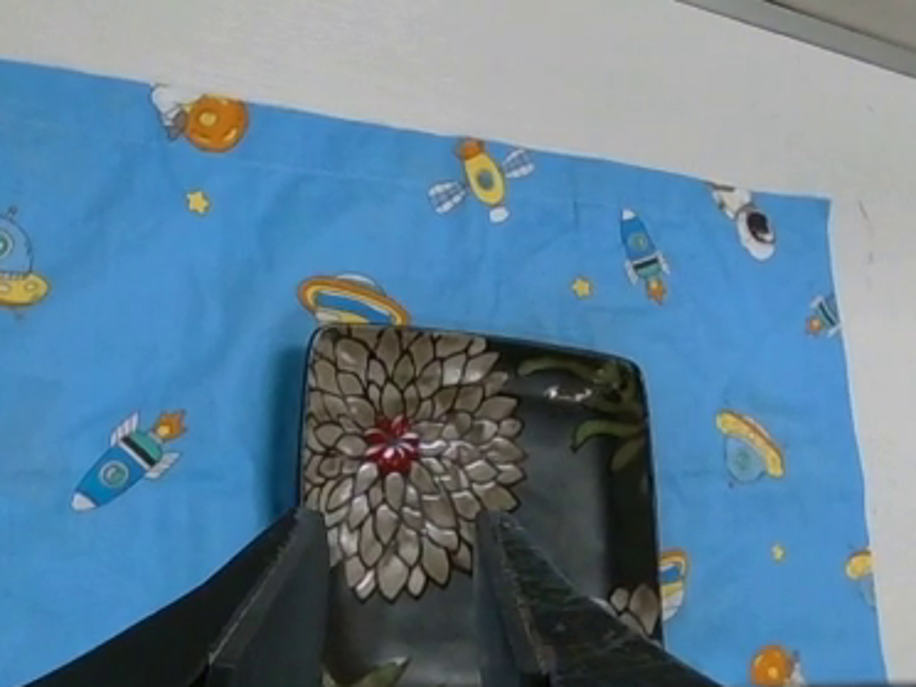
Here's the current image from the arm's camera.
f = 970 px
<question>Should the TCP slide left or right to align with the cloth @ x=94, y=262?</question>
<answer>Pretty sure it's left.</answer>
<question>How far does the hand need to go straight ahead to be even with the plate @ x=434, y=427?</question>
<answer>The plate is 0.207 m ahead.</answer>
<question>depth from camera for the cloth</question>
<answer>Roughly 0.413 m from the viewpoint.</answer>
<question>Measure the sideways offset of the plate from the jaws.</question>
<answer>0.007 m to the right.</answer>
